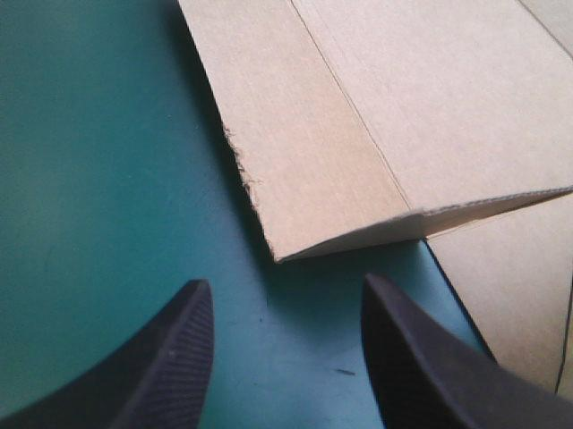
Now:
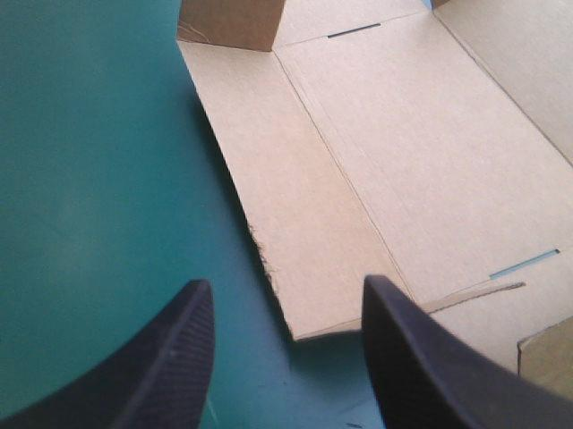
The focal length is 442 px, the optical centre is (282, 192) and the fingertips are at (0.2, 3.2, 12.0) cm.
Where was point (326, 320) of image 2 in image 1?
[316, 240]
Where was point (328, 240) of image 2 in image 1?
[321, 155]
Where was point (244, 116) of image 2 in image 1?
[224, 10]
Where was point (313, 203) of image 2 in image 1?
[305, 113]
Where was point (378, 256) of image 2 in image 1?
[380, 179]
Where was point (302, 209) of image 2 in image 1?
[291, 117]
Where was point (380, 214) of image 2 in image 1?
[383, 133]
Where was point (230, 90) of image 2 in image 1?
out of view
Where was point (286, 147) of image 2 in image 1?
[275, 50]
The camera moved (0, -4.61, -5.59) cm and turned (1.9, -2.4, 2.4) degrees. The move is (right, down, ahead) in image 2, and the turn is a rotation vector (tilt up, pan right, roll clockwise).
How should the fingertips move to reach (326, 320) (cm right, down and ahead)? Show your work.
In image 1: (316, 240)
Lens distortion: small
Corrected for the turn = (316, 240) rotated by (-1.9, 2.4, -2.4) degrees = (337, 253)
Shift in y = 253 - 320 = -67 px
Pixels from centre = 253 - 192 = 61 px
Depth = (focal length * move down - pixels from centre * move ahead) / shift = (442 * (-4.61) - 61 * (-5.59)) / (-67) = (-2037.62 - (-340.99)) / (-67) = -1696.63 / (-67) = 25.3 cm
Right of the camera = (x - centre x) * depth / focal length = (326 - 282) * 25.3 / 442 = 2.5 cm
Down from the camera = (y - centre y) * depth / focal length = (320 - 192) * 25.3 / 442 = 7.3 cm
From the fingertips = (right, down, depth) - fingertips = (2.5, 7.3, 25.3) - (0.2, 3.2, 12.0) = (2.3, 4.1, 13.3) cm
Between the fingers? no
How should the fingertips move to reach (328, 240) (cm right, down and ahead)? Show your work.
In image 1: (321, 155)
Lens distortion: small
Corrected for the turn = (321, 155) rotated by (-1.9, 2.4, -2.4) degrees = (338, 168)
Shift in y = 168 - 240 = -72 px
Pixels from centre = 168 - 192 = -24 px
Depth = (focal length * move down - pixels from centre * move ahead) / shift = (442 * (-4.61) - (-24) * (-5.59)) / (-72) = (-2037.62 - 134.16) / (-72) = -2171.78 / (-72) = 30.2 cm
Right of the camera = (x - centre x) * depth / focal length = (328 - 282) * 30.2 / 442 = 3.1 cm
Down from the camera = (y - centre y) * depth / focal length = (240 - 192) * 30.2 / 442 = 3.3 cm
From the fingertips = (right, down, depth) - fingertips = (3.1, 3.3, 30.2) - (0.2, 3.2, 12.0) = (2.9, 0.1, 18.2) cm
Between the fingers? no
